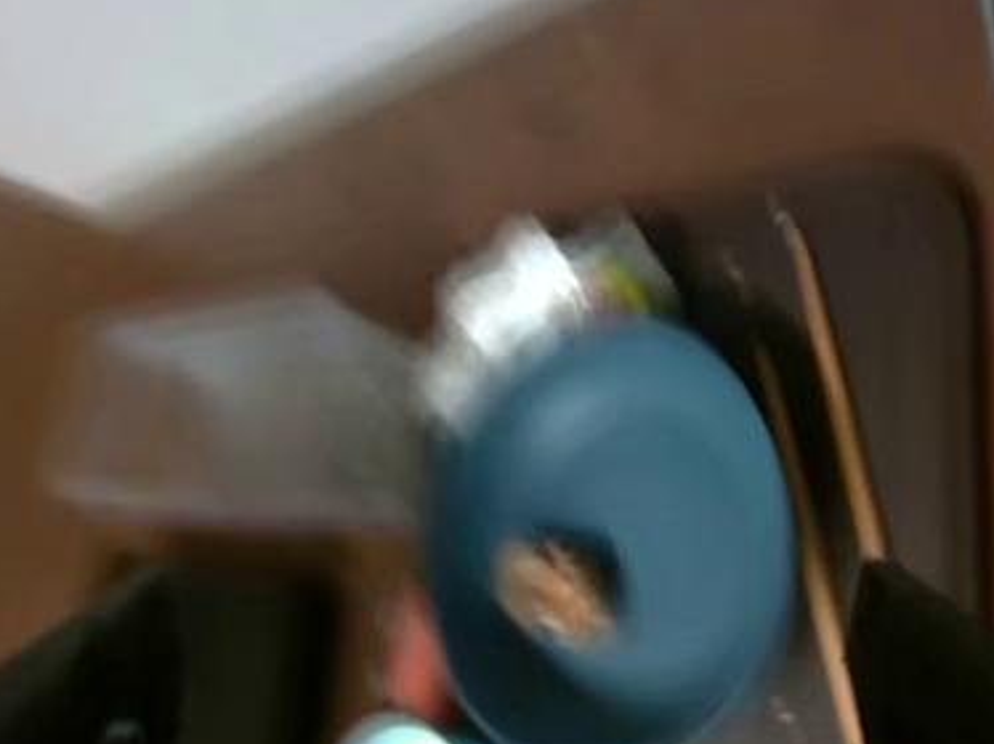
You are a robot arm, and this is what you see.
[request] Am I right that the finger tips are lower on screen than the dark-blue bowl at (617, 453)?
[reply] yes
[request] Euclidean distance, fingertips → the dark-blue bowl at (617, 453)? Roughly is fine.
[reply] 349 mm
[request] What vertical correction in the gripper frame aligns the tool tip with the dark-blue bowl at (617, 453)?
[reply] down by 173 mm
